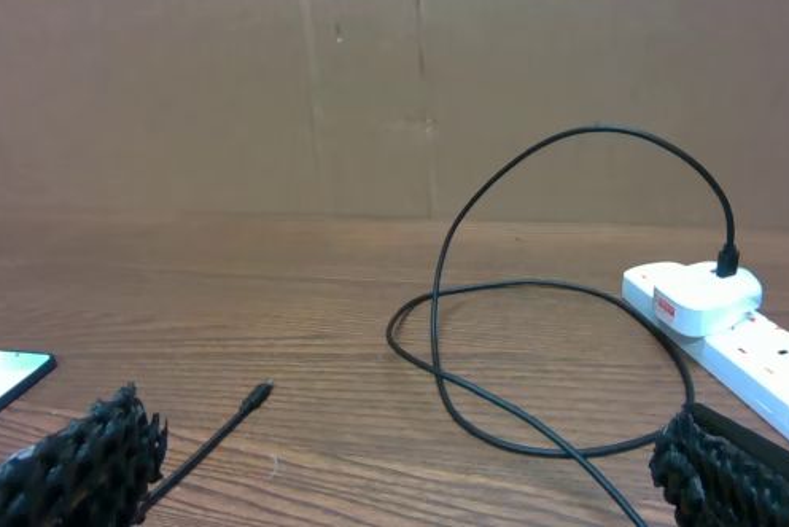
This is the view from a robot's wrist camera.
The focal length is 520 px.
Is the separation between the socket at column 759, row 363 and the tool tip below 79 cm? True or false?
true
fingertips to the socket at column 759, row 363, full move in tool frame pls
right by 22.0 cm, then down by 14.3 cm, then forward by 20.1 cm
